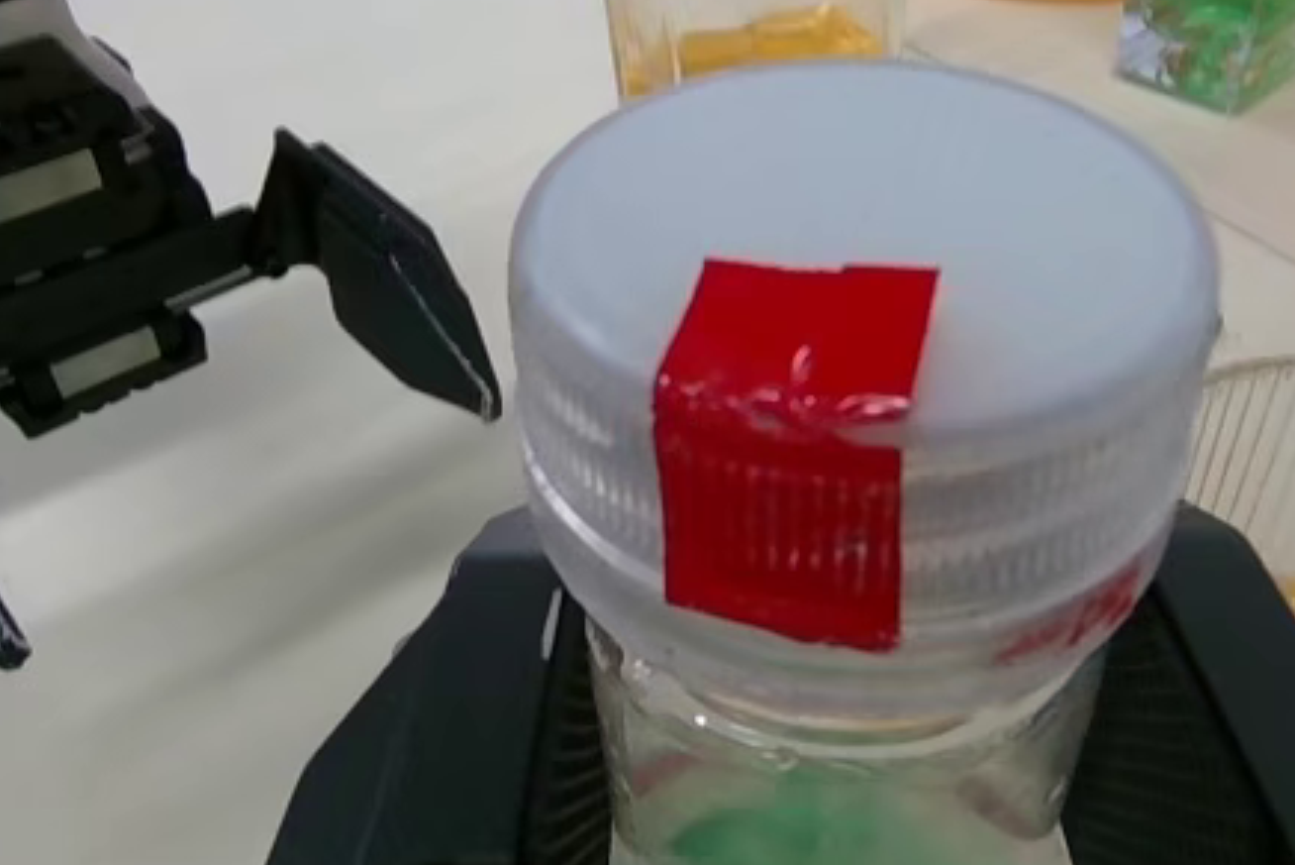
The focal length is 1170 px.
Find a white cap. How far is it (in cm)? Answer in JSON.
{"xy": [865, 364], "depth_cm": 5.4}
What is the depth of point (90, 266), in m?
0.199
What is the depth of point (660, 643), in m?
0.062
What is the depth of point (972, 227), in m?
0.062
